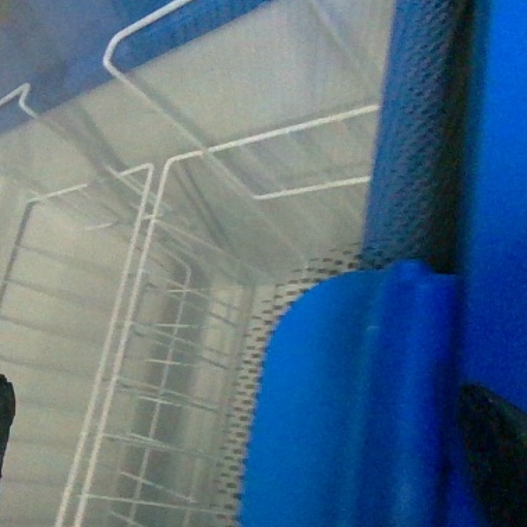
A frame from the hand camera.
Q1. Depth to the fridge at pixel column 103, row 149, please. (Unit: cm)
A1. 46.2 cm

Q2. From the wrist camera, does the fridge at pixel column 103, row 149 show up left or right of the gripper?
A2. left

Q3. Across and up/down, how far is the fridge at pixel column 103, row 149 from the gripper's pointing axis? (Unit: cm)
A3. 7.6 cm to the left / 6.6 cm down

